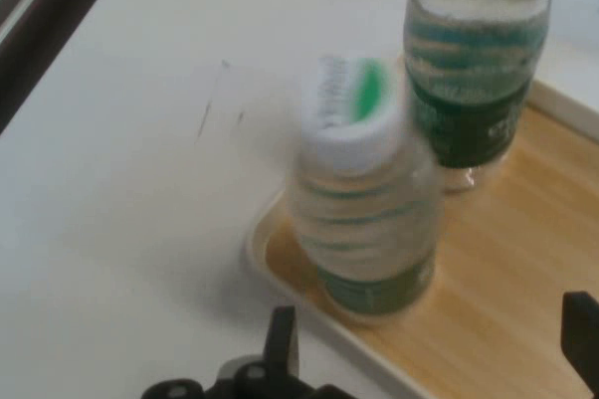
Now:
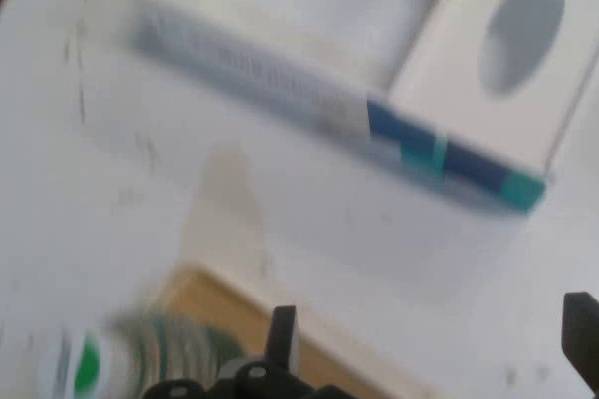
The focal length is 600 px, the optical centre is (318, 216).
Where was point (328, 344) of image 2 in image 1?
[585, 122]
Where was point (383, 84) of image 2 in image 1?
out of view
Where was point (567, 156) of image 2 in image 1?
out of view
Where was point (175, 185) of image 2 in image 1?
out of view
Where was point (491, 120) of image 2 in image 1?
out of view
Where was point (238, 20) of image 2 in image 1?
out of view
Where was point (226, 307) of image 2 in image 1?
hidden
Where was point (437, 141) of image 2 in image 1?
out of view
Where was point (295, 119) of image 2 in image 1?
out of view
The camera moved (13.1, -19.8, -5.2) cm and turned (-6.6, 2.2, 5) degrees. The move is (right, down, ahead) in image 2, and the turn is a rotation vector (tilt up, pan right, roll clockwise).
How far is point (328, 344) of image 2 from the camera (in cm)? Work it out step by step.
Same point in image 1: (585, 122)
Lens distortion: small
Without the rotation = (585, 122) rotated by (6.6, -2.2, -5) degrees = (552, 29)
Parallax in y = 29 - 344 = -315 px
Pixels from centre = 29 - 216 = -187 px
Depth = (focal length · move down - pixels from centre · move ahead) / parallax = (600 · (-19.8) - (-187) · (-5.2)) / (-315) = (-11880 - 972.4) / (-315) = -12852.4 / (-315) = 40.8 cm
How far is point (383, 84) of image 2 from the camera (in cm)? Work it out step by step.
Same point in image 1: out of view, so can't triangulate
Estimated depth ≈ 44.7 cm
